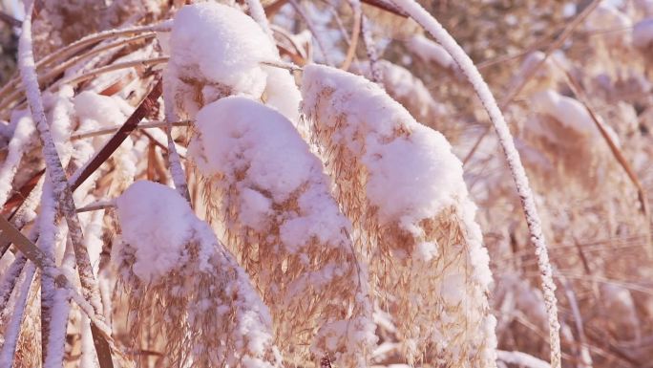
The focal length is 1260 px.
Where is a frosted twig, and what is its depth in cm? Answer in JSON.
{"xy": [173, 148], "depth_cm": 90.5}
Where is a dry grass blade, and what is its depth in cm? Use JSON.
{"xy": [119, 136], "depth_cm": 99.0}
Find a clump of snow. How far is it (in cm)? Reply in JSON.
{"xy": [387, 147], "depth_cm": 81.0}
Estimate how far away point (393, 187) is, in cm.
79.3
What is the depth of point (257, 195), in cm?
79.2
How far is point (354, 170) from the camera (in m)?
0.820
